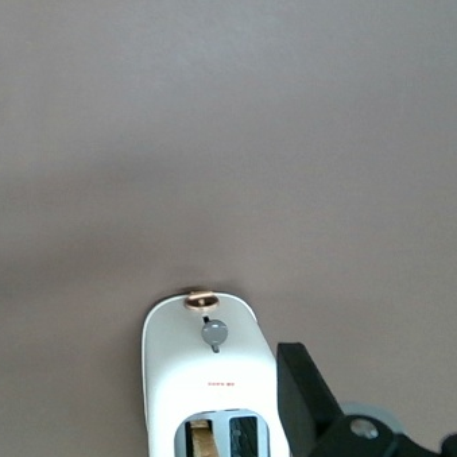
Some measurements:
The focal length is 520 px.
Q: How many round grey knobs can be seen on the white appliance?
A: One
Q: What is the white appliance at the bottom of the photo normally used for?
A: Toasting bread
Q: What planar nudge makes the fingers point straight at the white toaster @ (209, 384)?
A: right by 6.1 cm, down by 18.3 cm
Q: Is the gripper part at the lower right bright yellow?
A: No, the gripper part at the lower right is black.
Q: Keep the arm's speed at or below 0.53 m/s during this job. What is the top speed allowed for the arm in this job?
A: The arm may move at up to 0.53 m/s.
